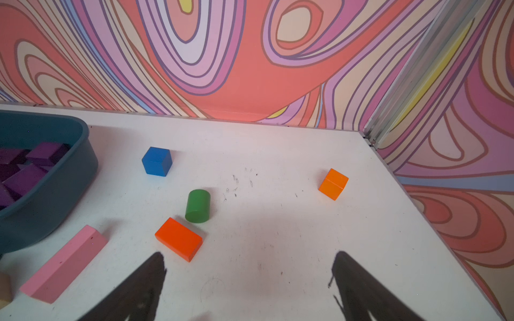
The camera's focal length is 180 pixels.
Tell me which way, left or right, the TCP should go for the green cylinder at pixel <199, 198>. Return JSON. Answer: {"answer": "left"}
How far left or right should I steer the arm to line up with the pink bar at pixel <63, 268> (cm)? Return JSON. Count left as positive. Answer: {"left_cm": 17.6}
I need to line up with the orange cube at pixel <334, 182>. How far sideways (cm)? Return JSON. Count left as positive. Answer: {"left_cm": -13.3}
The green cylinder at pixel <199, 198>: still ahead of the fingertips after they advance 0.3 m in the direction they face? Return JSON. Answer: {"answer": false}
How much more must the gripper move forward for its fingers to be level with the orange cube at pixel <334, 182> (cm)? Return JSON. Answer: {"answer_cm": 17.5}
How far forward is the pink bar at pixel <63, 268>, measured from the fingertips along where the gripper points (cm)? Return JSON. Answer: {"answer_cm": 4.6}
